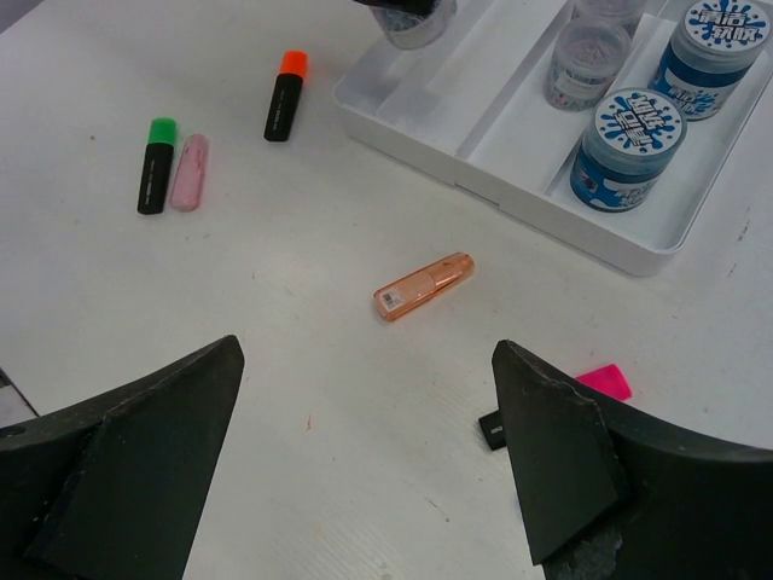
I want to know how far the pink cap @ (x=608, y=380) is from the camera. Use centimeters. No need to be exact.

approximately 33 centimeters

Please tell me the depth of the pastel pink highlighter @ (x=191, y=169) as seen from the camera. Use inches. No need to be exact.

approximately 18 inches

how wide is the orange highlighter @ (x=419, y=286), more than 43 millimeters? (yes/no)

no

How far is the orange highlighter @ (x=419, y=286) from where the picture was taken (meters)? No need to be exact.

approximately 0.37 meters

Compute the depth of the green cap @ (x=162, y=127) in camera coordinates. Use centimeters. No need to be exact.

approximately 47 centimeters

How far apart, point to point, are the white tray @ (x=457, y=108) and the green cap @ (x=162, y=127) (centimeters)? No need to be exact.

approximately 29 centimeters

